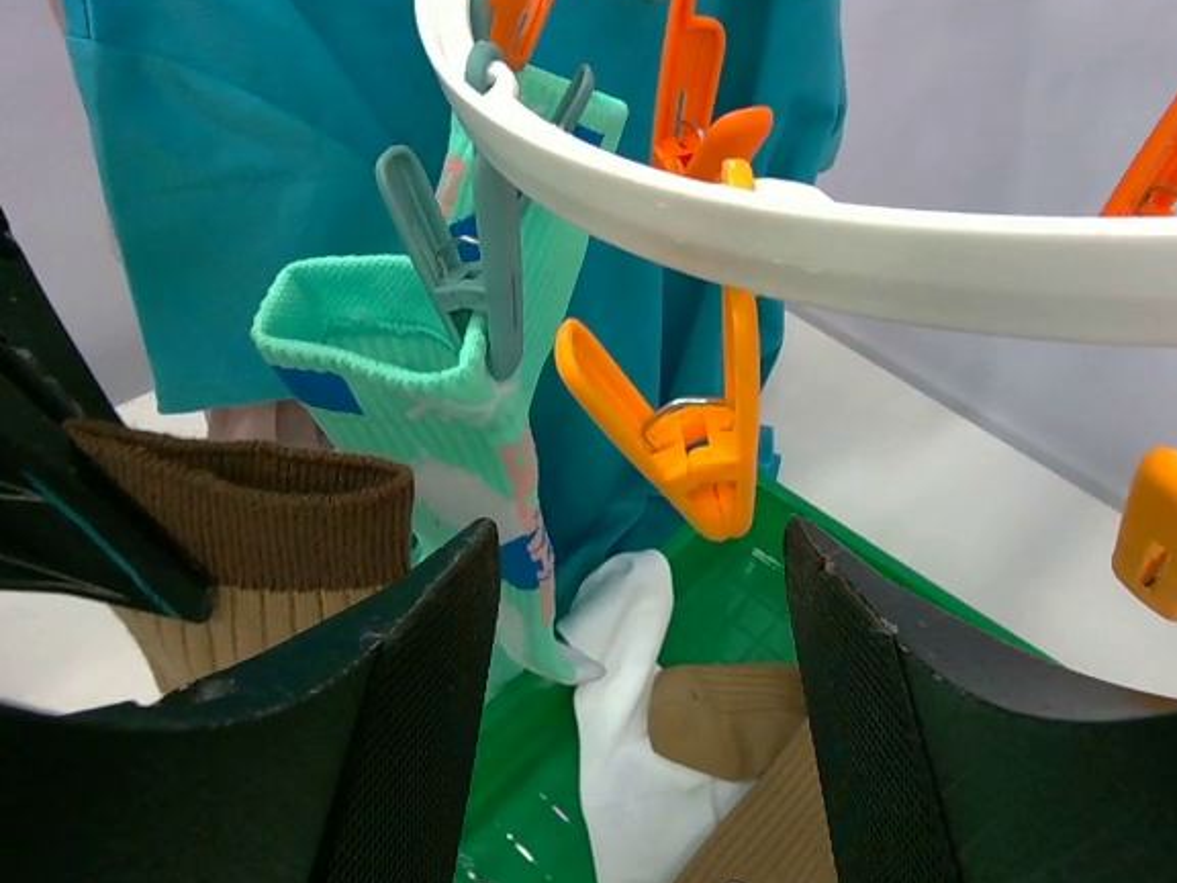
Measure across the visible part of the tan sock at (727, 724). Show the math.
True size: about 6.9 cm
Opposite edges: (726, 664), (728, 778)
Size in pixels = sqrt((728 - 726)^2 + (778 - 664)^2) = 114 px
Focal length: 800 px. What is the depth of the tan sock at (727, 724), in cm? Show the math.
Distance = focal length * true size / size in pixels = 800 * 6.9 / 114 = 48.4 cm
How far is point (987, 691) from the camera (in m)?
0.074
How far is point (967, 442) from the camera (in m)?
0.666
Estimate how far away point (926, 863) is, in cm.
7.6
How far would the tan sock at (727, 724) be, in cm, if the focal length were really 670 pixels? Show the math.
Distance = focal length * true size / size in pixels = 670 * 6.9 / 114 = 40.6 cm
